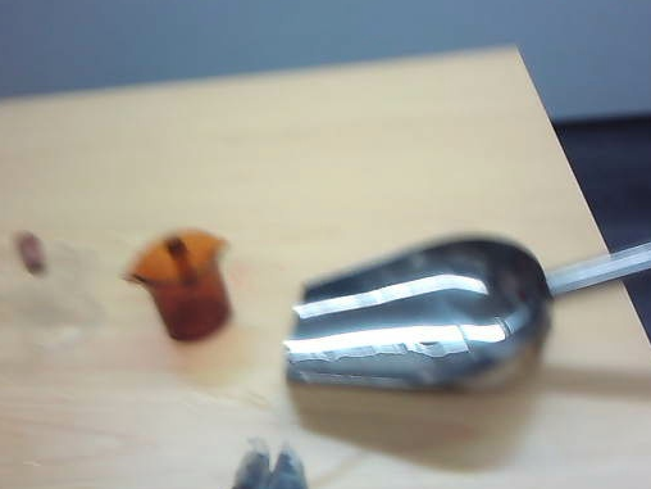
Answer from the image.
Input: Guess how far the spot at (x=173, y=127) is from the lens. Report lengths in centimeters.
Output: ~71.4 centimeters.
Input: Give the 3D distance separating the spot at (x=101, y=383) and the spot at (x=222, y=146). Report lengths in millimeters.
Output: ~331 millimeters.
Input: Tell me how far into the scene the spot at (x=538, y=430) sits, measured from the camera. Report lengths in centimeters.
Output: ~32.3 centimeters.
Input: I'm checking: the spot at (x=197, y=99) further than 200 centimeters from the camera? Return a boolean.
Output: False
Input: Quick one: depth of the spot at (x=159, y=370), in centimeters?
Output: ~39.9 centimeters.
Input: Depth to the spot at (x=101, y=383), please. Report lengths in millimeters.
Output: ~396 millimeters.
